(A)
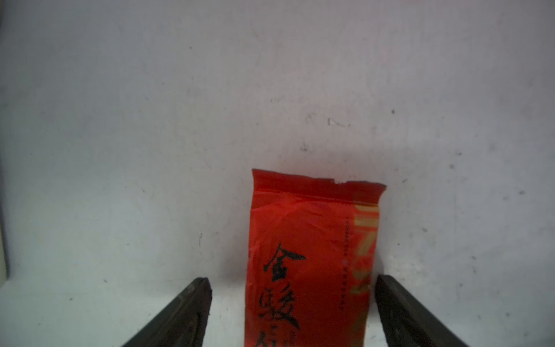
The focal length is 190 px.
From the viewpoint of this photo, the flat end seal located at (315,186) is 0.08 m away.
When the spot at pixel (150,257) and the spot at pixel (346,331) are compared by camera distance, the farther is the spot at pixel (150,257).
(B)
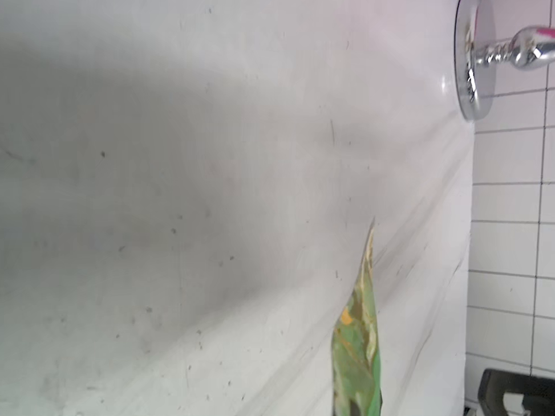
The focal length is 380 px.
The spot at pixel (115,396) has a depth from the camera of 0.14 m.
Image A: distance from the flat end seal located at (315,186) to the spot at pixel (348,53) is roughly 0.05 m
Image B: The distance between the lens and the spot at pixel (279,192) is 0.21 m.
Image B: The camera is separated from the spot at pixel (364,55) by 0.27 m.
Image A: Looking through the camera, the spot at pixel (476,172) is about 0.08 m away.
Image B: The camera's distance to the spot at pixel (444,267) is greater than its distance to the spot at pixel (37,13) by 0.32 m.
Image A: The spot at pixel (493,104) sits 0.08 m from the camera.
